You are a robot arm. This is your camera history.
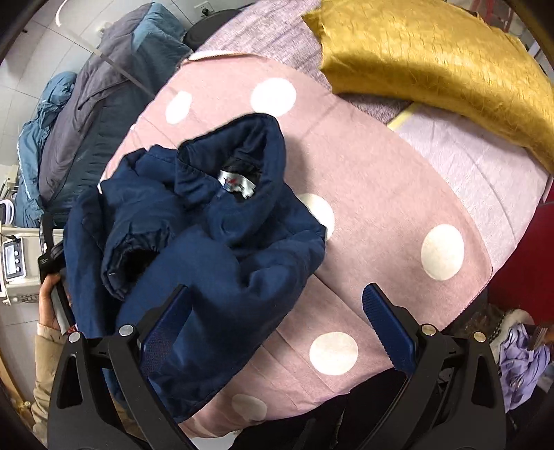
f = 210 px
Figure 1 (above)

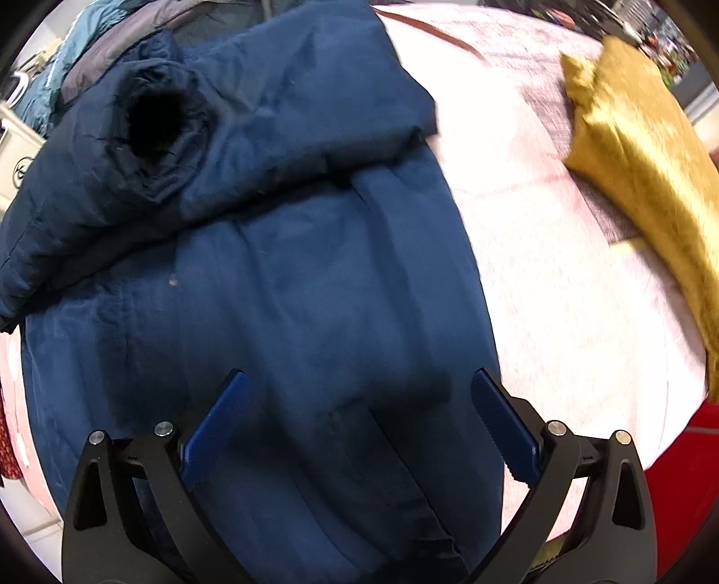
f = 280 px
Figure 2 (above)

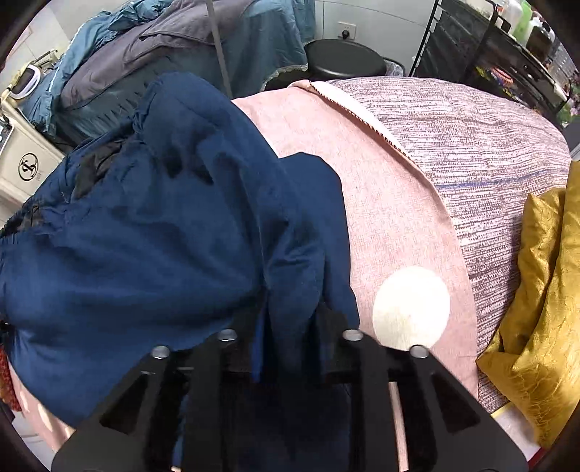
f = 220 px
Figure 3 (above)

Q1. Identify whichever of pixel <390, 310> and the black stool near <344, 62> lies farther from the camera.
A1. black stool near <344, 62>

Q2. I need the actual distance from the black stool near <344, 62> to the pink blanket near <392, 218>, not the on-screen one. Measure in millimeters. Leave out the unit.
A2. 812

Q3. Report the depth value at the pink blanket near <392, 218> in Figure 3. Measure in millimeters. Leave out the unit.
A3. 166

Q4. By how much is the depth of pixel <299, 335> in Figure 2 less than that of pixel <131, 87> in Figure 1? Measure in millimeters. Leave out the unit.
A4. 385

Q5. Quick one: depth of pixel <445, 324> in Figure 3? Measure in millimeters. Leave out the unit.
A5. 133

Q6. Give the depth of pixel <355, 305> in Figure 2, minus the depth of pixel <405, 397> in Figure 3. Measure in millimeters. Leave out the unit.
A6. 85

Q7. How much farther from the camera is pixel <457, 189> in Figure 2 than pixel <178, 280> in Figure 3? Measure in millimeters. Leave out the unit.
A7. 23

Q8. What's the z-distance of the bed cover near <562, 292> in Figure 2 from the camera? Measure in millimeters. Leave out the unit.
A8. 143

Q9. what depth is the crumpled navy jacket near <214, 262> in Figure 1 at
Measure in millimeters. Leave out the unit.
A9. 130

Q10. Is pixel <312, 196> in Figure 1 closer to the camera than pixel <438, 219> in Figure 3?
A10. No

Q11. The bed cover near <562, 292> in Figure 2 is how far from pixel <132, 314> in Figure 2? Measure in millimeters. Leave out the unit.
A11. 299

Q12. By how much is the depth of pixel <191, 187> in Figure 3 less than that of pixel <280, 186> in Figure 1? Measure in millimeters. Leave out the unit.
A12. 50

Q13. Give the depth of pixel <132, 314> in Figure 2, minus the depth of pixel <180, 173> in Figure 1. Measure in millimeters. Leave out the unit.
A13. -83

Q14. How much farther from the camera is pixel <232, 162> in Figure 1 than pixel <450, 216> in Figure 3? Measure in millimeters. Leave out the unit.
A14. 97

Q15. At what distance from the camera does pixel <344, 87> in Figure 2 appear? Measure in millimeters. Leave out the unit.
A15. 132

